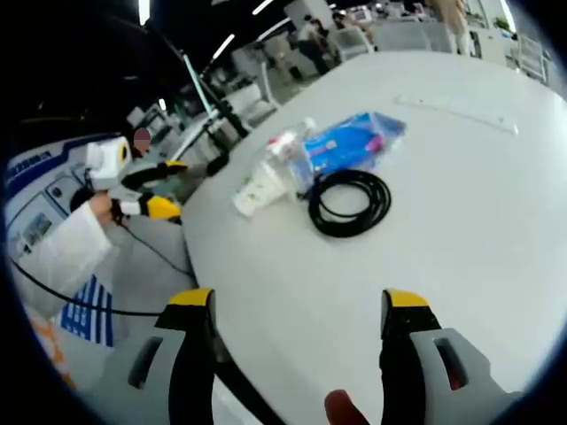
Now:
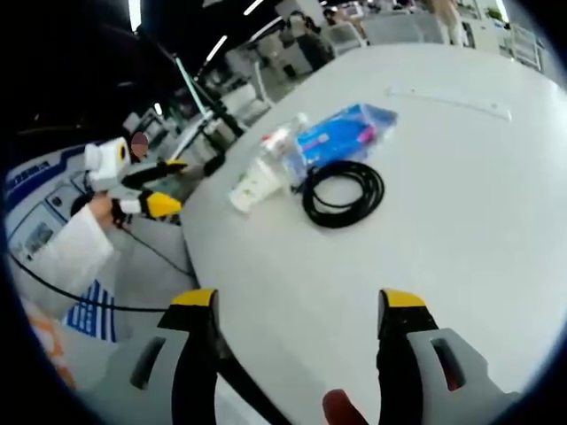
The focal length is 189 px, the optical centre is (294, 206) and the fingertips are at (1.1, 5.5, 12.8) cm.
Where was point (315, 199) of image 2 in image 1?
[322, 207]
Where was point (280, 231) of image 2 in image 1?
[284, 237]
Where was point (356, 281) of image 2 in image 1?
[361, 288]
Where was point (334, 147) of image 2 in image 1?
[342, 155]
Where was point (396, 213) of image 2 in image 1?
[403, 223]
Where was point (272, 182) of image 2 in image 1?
[278, 187]
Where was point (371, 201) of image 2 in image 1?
[378, 212]
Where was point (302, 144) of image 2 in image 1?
[309, 150]
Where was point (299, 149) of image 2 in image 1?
[306, 155]
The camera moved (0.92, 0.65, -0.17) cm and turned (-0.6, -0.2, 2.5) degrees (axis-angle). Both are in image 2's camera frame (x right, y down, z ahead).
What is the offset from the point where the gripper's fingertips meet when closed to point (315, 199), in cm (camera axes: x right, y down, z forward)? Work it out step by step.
Same point in image 1: (322, 207)
Lens distortion: small
Corrected for the turn = (322, 207) rotated by (0.6, 0.2, -2.5) degrees = (323, 204)
Disparity in x = 323 - 315 = 8 px, too small to triangulate
Estimated depth: about 27.6 cm
Right of the camera: about 3.2 cm
Down from the camera: about -1.2 cm
From the fingertips = (right, down, depth) - fingertips = (3.2, -1.2, 27.6) - (1.1, 5.5, 12.8) = (2.1, -6.7, 14.8) cm
Between the fingers? no
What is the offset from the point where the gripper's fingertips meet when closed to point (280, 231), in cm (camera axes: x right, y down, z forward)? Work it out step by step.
Same point in image 1: (284, 237)
Lens distortion: small
Corrected for the turn = (284, 237) rotated by (0.6, 0.2, -2.5) degrees = (286, 235)
Disparity in x = 286 - 280 = 6 px, too small to triangulate
Estimated depth: about 28.1 cm
Right of the camera = (x - centre x) * depth / focal length = (280 - 294) * 28.1 / 189 = -2.1 cm
Down from the camera = (y - centre y) * depth / focal length = (231 - 206) * 28.1 / 189 = 3.7 cm
From the fingertips = (right, down, depth) - fingertips = (-2.1, 3.7, 28.1) - (1.1, 5.5, 12.8) = (-3.2, -1.8, 15.3) cm
Between the fingers? no
